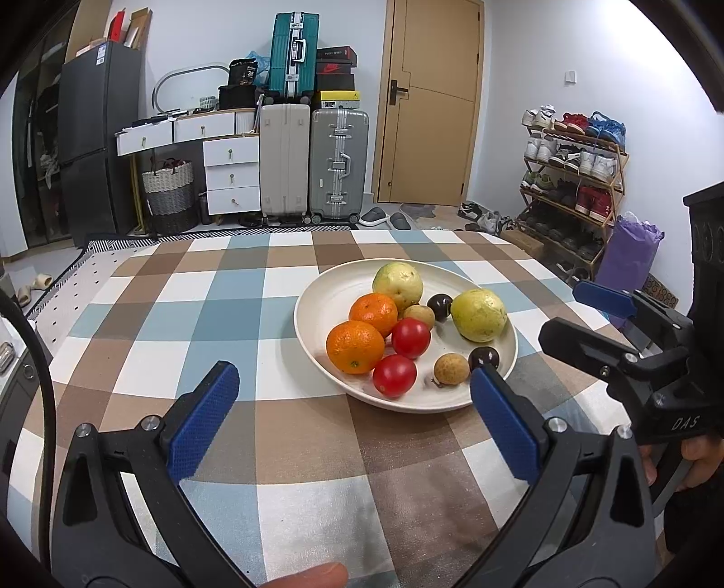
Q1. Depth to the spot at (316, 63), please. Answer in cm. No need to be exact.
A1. I'd estimate 143 centimetres.

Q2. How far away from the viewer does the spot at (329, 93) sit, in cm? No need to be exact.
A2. Roughly 152 centimetres from the viewpoint.

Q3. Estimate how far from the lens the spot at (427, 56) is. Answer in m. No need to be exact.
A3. About 1.76 metres.

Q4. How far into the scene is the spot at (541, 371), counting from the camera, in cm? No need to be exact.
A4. The depth is 24 centimetres.

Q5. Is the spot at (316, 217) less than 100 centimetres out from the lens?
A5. No.

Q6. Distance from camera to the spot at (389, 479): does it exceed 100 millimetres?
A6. Yes.

